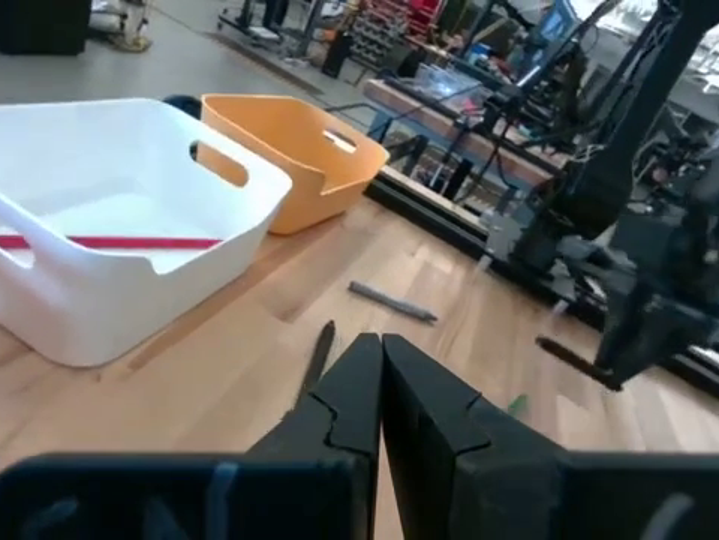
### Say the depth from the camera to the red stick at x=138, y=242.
347mm

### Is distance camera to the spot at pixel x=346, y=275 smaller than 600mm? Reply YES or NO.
YES

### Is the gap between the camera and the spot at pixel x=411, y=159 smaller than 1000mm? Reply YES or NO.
NO

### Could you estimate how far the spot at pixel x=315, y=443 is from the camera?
60mm

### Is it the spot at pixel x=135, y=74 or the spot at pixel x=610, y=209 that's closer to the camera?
The spot at pixel x=610, y=209

